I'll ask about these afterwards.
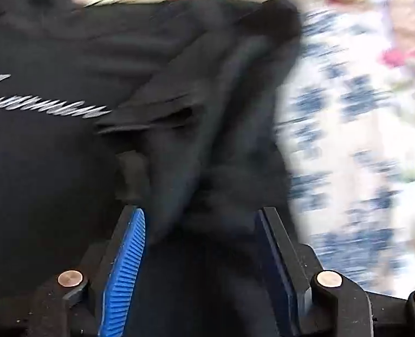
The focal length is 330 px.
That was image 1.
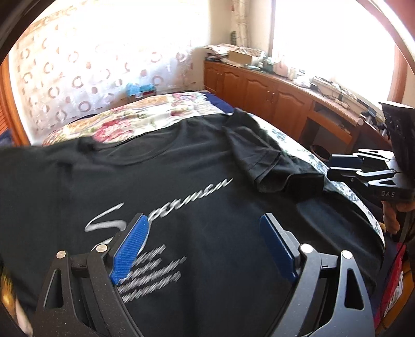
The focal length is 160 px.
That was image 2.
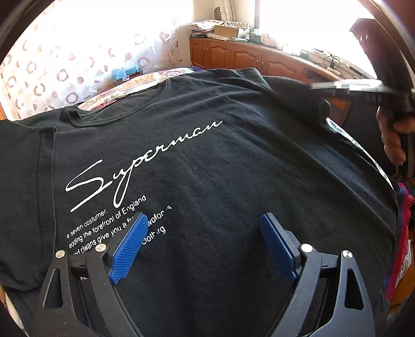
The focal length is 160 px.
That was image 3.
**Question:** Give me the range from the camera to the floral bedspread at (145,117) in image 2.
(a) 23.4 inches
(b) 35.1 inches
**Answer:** (b)

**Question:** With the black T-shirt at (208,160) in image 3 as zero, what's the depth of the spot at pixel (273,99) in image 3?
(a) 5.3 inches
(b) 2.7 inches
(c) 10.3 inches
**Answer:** (b)

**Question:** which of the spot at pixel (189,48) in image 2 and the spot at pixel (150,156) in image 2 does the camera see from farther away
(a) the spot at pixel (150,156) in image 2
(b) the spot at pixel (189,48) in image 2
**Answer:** (b)

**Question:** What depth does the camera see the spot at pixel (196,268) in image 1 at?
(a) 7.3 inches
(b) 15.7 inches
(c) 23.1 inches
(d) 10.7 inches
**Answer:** (a)

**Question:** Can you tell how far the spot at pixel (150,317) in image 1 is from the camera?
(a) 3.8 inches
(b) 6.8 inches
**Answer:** (b)

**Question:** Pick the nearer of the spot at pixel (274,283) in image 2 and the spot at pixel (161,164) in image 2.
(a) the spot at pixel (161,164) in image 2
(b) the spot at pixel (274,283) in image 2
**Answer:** (b)

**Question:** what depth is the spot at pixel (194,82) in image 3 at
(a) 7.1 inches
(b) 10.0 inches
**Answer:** (b)

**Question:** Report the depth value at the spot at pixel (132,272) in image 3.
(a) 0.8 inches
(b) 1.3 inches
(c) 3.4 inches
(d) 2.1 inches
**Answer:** (c)

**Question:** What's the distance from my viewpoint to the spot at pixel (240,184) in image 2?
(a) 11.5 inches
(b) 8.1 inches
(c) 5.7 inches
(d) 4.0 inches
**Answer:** (b)

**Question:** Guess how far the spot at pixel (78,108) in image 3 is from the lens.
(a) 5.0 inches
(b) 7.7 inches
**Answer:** (b)

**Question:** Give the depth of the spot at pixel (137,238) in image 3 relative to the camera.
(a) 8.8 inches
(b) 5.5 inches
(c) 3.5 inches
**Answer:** (c)

